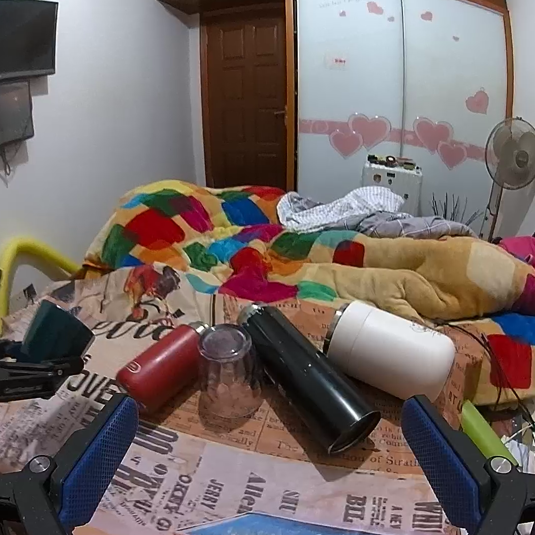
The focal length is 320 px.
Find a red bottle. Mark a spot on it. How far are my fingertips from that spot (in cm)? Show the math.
Where the fingertips would meet: pixel (268, 397), depth ≈ 12.9 cm
Red bottle: pixel (164, 367), depth ≈ 32.3 cm
Ahead = object depth − fingertip depth = 32.3 − 12.9 = 19.4 cm
Right of the fingertips ≈ -11.0 cm
Down from the fingertips ≈ 2.5 cm
Total distance = √(ahead² + right² + down²) = √(19.4² + (-11.0)² + 2.5²) = 22.4 cm
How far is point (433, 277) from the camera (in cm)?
62.6
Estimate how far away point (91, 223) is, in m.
1.584
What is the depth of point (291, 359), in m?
0.317
